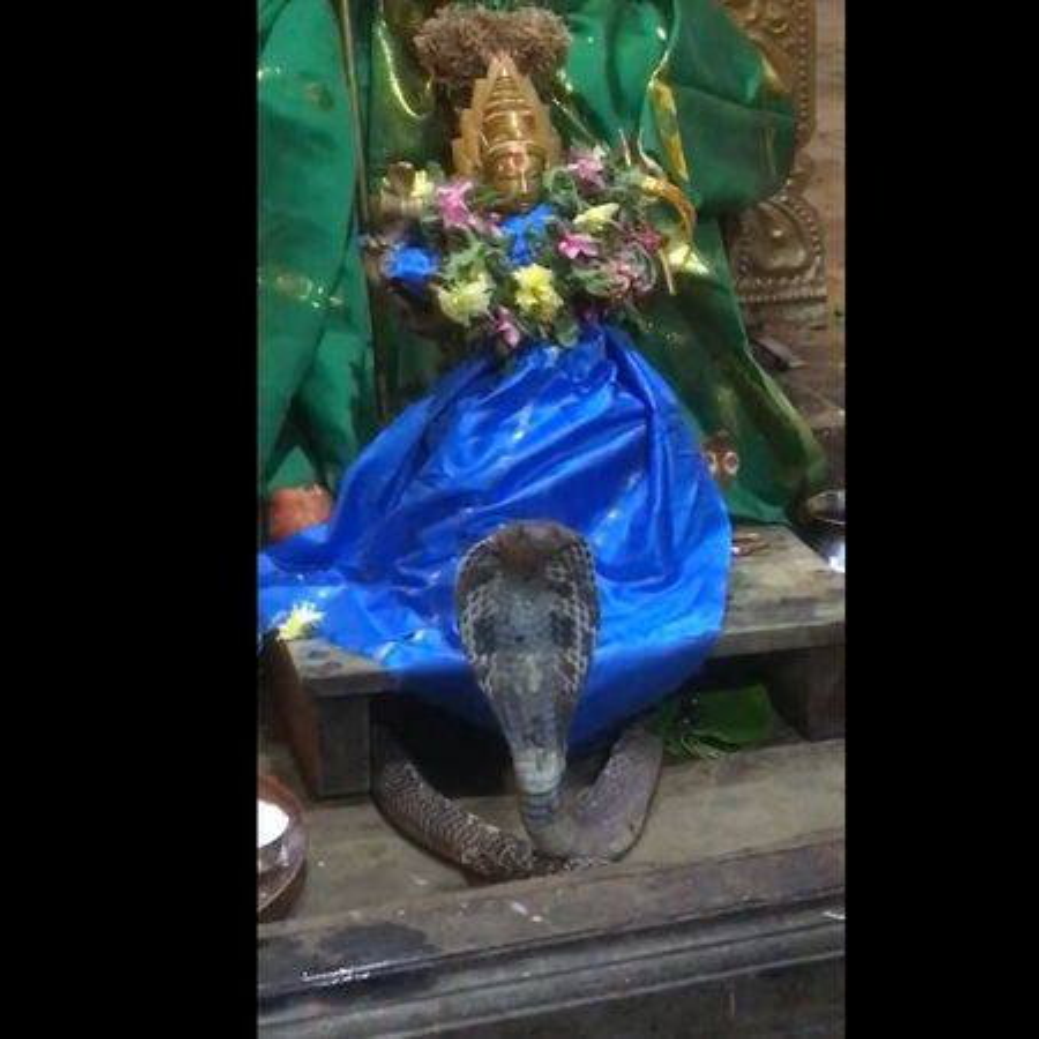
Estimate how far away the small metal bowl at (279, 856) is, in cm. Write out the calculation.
Endpoints: (272, 773), (272, 918)
True span ≈ 14.3 cm
Span in pixels = 918 - 773 = 145 px
Focal length ≈ 1940 px
Distance from the camera = focal length * true span / span in pixels = 1940 * 14.3 / 145 = 191.3 cm
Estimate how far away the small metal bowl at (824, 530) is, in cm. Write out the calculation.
Endpoints: (833, 488), (833, 571)
True span ≈ 11.2 cm
Span in pixels = 571 - 488 = 83 px
Distance from the camera = focal length * true span / span in pixels = 1940 * 11.2 / 83 = 261.8 cm
